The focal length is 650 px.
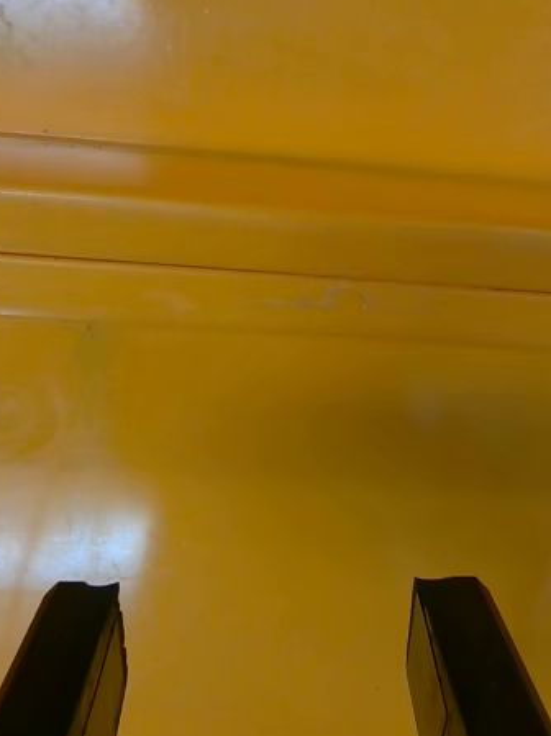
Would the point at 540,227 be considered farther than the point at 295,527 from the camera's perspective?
No

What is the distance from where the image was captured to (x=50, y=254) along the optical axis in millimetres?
143

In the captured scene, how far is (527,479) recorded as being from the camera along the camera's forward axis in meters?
0.252

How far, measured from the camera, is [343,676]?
28.7cm

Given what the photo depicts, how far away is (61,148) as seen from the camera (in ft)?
0.629

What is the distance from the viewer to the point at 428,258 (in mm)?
149

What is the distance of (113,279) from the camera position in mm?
146

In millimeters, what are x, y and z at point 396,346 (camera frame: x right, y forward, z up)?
(42, 227, 8)

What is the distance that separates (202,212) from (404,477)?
14.7 cm

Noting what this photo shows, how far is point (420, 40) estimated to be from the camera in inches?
7.32

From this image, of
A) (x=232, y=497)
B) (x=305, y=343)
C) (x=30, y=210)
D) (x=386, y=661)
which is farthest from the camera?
(x=386, y=661)

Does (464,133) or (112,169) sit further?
(464,133)

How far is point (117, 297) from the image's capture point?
14.8 cm

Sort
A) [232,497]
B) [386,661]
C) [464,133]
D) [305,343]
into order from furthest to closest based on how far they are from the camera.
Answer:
[386,661], [232,497], [305,343], [464,133]

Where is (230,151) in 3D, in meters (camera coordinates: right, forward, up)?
(-0.014, 0.197, 0.068)

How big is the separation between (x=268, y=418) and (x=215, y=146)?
0.097m

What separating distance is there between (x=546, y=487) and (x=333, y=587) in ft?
0.304

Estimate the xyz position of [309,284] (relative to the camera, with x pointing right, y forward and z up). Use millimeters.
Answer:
(8, 149, 20)

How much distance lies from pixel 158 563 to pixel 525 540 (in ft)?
0.477

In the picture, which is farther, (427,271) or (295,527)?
(295,527)

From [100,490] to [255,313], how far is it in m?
0.124

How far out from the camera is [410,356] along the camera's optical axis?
22.9 centimetres

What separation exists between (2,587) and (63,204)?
18.2 centimetres
